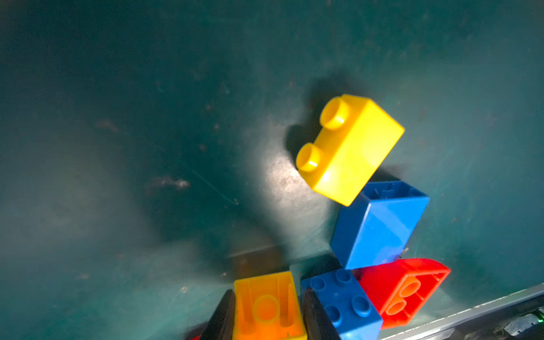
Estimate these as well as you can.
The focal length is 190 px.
Please report the distance between the lens and the yellow brick near (266,305).
Answer:
8.9 centimetres.
What distance separates the surface at (486,260) from the camera?
Answer:
16.4 centimetres.
Give me the range from the camera to the surface at (265,316).
Answer:
8.5 centimetres.
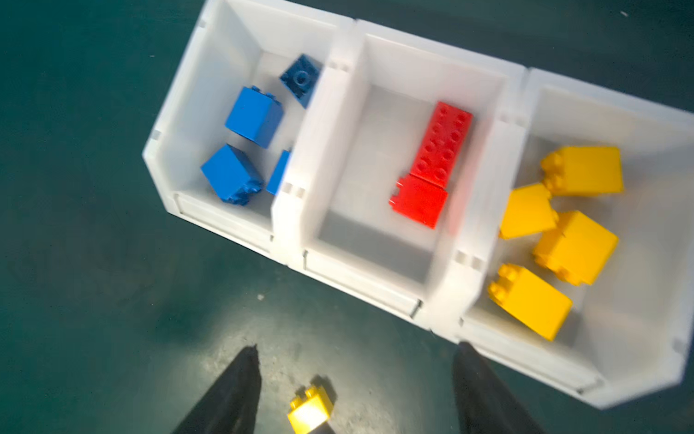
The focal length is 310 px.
Please report the distance between the lens and the red bin near (431,50).
Answer:
20.7 centimetres.
What distance separates the blue bin near (186,87) from the camera?
Answer:
23.1 centimetres.
Give me the range from the camera to the surface at (614,124).
Answer:
20.4 centimetres.
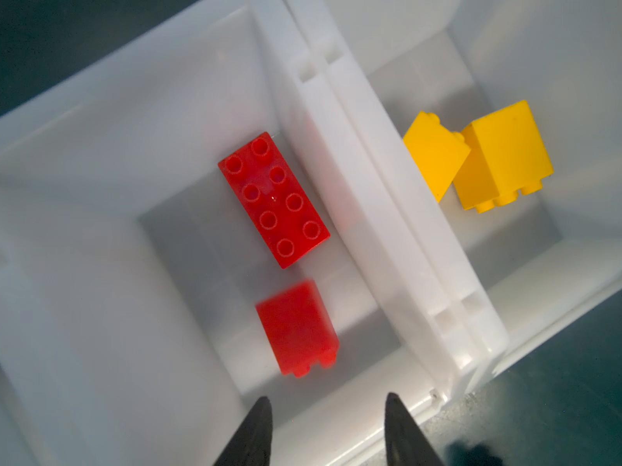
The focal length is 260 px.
Please report the distance between the lens and the surface at (367,277).
Answer:
13.9 centimetres.
What distance separates the surface at (368,122) from the camera?
Answer:
8.5 centimetres.
Give me the range from the camera to the small red brick near (297,327).
Answer:
13.8 centimetres.
